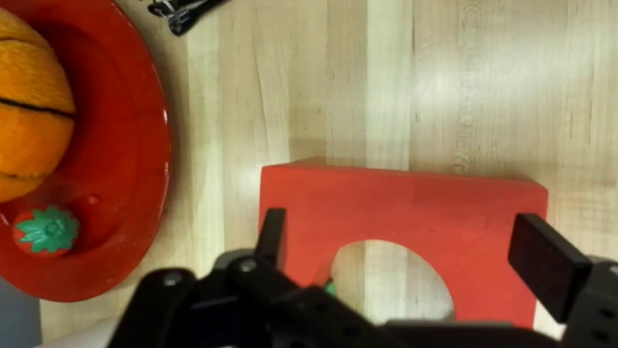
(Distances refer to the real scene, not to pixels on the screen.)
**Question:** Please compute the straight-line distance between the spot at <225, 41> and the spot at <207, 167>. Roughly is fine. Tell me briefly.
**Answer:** Around 9 cm.

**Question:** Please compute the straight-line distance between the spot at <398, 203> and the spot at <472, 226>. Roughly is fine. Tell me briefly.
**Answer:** Around 4 cm.

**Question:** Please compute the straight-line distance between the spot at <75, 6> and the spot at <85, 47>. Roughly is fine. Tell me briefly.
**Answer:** Around 3 cm.

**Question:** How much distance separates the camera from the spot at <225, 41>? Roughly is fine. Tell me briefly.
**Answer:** 29 cm.

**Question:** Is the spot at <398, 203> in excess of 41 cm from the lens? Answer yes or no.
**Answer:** no

